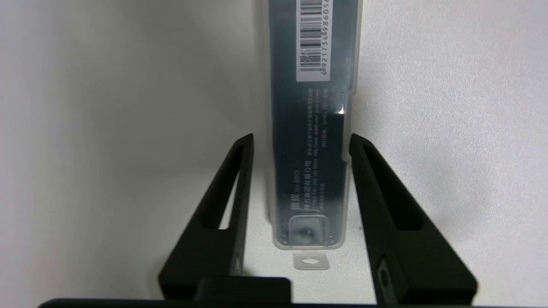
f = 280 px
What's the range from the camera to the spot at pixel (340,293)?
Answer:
17.7 cm
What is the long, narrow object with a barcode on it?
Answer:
It is a slim, clear plastic case with a dark printed label.
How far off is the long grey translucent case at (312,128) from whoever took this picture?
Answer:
11.8 cm
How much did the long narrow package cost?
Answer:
Can't tell from the photo.
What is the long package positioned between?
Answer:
The two black gripper fingers.
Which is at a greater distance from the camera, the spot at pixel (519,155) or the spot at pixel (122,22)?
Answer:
the spot at pixel (519,155)
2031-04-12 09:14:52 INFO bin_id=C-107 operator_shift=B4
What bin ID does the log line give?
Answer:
The log line gives the bin ID as C-107.
